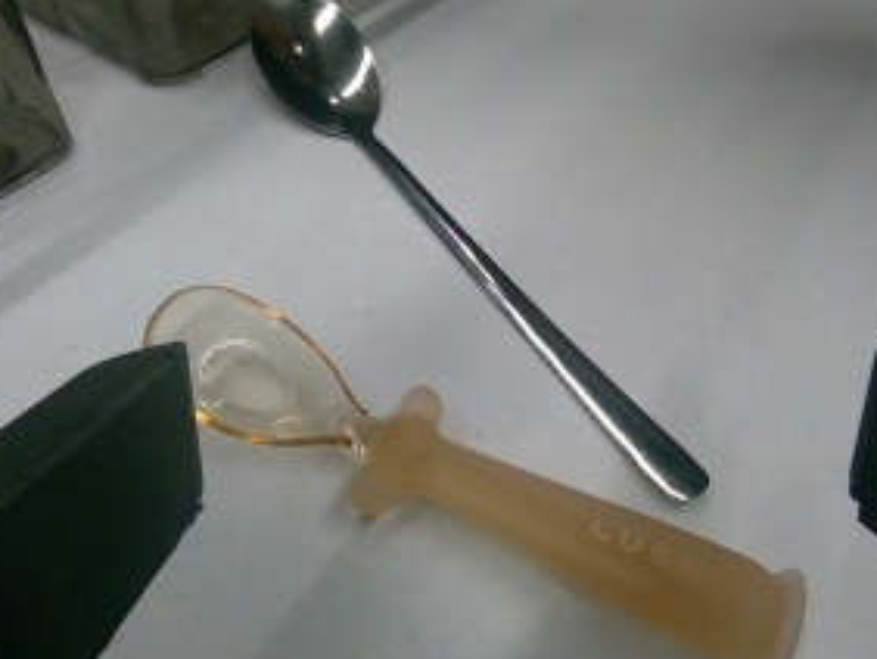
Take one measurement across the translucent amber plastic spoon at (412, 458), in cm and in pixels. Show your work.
Real span ≈ 14.1 cm
Edge pixels: (151, 327), (790, 648)
Apparent span = √((790 − 151)² + (648 − 327)²) = 715 px
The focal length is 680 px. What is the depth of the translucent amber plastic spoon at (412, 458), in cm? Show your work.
Distance = focal length × real span ÷ apparent span = 680 × 14.1 ÷ 715 = 13.4 cm
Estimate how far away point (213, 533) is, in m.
0.124
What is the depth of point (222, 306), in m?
0.156
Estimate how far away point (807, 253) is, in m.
0.189
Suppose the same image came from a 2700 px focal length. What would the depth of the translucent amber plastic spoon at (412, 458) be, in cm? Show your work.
Distance = focal length × real span ÷ apparent span = 2700 × 14.1 ÷ 715 = 53.2 cm
